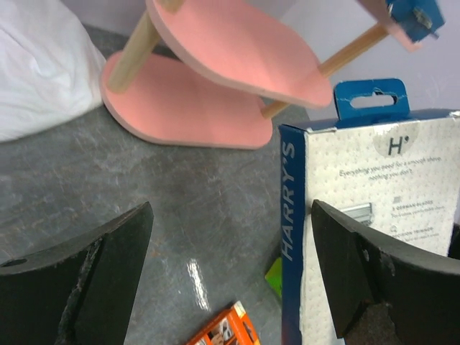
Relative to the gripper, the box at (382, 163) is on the right.
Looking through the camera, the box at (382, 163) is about 16.2 cm away.
